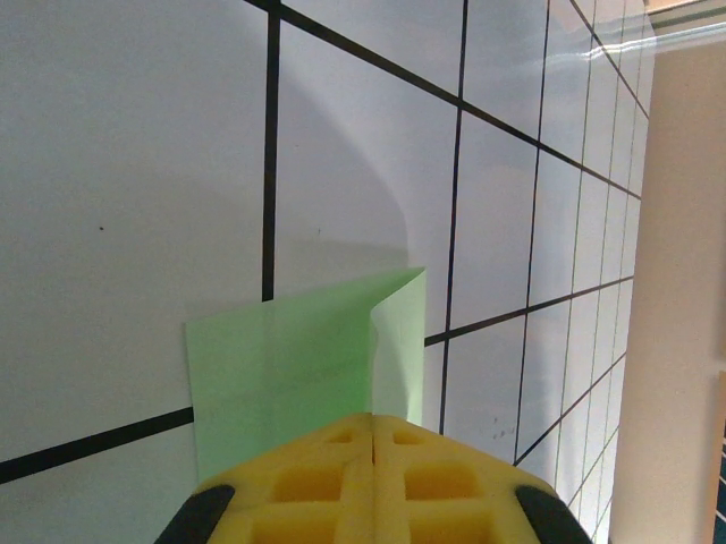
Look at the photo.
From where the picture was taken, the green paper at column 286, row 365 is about 127 mm away.
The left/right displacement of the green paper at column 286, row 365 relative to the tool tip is 23 mm left.
